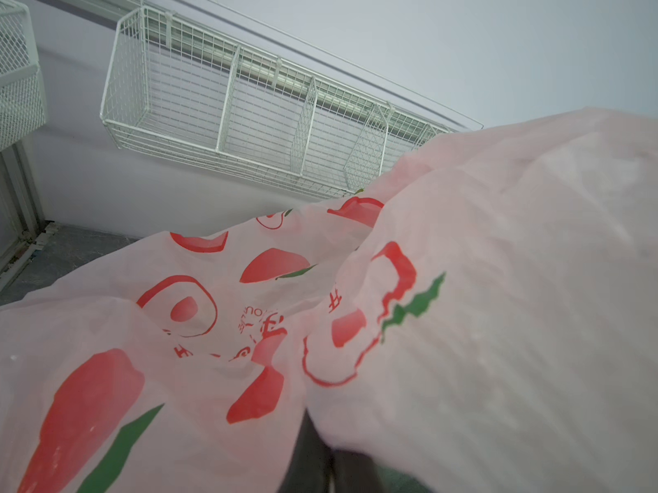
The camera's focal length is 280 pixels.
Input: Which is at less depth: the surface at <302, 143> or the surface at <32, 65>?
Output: surface at <32, 65>
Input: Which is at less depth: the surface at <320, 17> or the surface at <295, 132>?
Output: surface at <320, 17>
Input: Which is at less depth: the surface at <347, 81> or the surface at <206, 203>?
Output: surface at <347, 81>
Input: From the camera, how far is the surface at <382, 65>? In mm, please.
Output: 445
